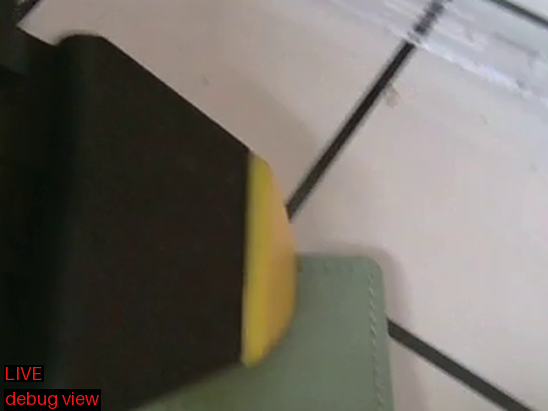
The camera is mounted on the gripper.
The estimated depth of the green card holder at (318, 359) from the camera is 15.5 centimeters.
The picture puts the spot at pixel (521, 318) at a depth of 17.0 centimeters.
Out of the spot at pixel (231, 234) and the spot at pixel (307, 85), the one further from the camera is the spot at pixel (307, 85).
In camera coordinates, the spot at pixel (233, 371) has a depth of 15.0 centimeters.
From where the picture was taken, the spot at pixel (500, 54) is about 20.1 centimeters away.
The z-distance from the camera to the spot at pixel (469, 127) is 19.2 centimeters.
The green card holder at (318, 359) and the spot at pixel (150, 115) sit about 7.7 centimeters from each other.
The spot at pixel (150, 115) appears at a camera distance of 10.2 centimeters.
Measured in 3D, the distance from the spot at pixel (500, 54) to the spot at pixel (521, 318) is 7.4 centimeters.
